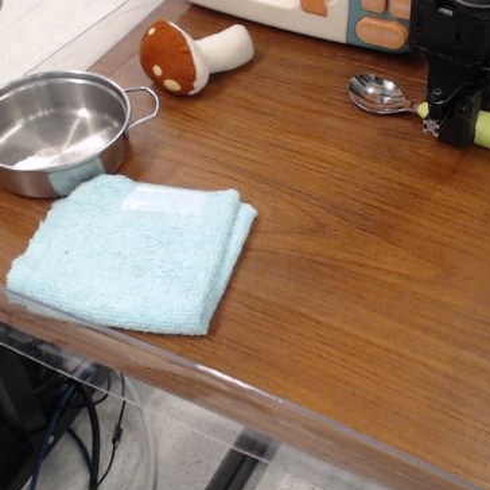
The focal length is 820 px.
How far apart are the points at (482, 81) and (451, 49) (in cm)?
5.1
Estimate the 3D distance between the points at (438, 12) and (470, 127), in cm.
7.4
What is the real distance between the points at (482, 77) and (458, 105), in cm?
4.3
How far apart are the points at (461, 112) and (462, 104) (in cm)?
0.6
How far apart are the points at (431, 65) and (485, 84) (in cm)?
5.8
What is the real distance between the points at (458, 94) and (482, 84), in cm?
4.7
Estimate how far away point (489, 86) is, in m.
0.512
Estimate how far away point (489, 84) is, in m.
0.511
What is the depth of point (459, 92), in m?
0.472
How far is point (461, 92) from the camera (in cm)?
47.5
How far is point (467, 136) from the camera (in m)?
0.499
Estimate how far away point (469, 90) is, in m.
0.477
